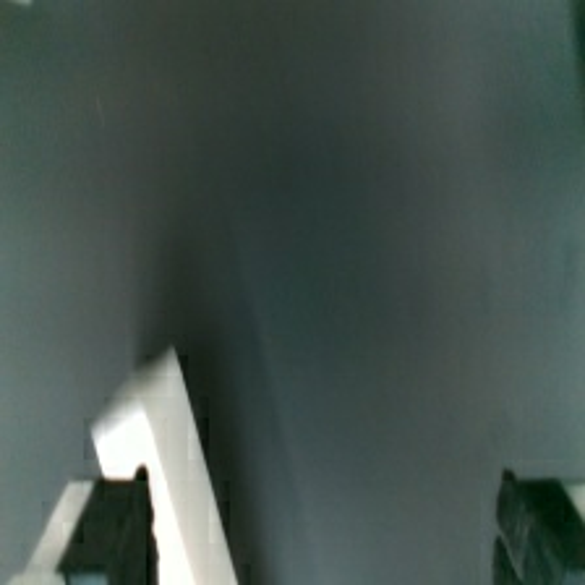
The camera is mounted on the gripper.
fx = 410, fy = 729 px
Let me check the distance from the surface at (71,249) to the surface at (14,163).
30 millimetres
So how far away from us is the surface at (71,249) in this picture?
170 millimetres
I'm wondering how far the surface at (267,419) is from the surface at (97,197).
85 millimetres
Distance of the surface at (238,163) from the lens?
159 millimetres
